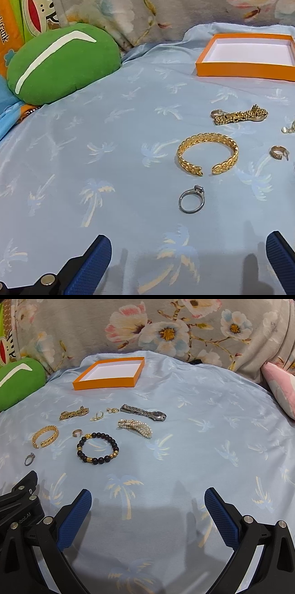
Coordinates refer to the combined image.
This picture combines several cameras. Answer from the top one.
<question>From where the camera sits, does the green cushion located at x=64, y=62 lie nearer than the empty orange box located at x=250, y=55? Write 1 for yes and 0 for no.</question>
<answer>0</answer>
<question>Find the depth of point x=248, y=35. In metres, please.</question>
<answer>0.443 m</answer>
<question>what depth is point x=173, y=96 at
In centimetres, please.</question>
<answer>33.1 cm</answer>
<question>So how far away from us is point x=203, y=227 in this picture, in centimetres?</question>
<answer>13.8 cm</answer>
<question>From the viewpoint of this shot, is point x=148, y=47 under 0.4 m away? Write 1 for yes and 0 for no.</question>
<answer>0</answer>
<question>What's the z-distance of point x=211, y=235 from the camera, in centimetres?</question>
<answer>13.1 cm</answer>
